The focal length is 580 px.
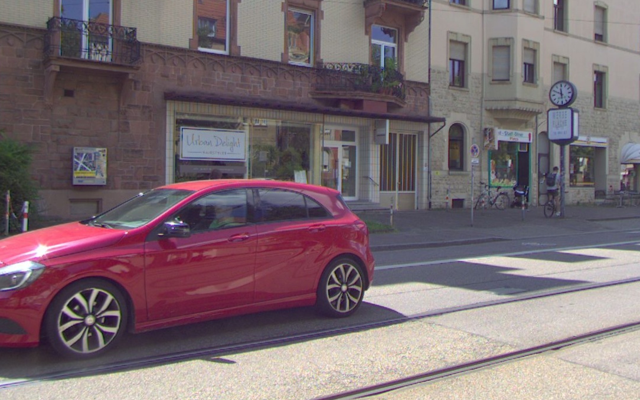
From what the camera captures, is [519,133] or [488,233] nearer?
[488,233]

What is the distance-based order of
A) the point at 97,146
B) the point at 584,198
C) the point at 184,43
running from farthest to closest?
the point at 584,198
the point at 184,43
the point at 97,146

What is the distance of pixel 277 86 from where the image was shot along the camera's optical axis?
65.7ft

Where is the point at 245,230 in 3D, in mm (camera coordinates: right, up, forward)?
(-724, -285, 5623)

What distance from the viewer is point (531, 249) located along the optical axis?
1242 cm

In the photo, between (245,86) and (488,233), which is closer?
(488,233)

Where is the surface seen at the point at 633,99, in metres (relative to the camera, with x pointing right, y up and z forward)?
(18.32, 5.70, 34.71)

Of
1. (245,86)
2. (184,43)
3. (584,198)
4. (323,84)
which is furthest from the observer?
(584,198)

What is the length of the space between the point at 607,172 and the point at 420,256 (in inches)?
1038

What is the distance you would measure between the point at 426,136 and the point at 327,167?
14.2 ft

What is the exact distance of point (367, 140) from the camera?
22574 millimetres

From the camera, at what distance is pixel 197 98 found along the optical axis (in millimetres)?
18166

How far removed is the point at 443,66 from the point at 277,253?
2092cm

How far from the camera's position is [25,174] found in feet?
50.3

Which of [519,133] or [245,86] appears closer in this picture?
[245,86]

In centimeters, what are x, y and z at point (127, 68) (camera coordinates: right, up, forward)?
(-544, 356, 1598)

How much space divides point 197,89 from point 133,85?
206 cm

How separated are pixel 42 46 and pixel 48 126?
2.08 meters

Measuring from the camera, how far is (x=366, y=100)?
70.0 feet

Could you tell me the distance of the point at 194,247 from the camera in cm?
522

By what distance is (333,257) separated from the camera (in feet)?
20.5

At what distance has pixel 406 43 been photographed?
23729 millimetres

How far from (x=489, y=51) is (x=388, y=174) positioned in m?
7.79
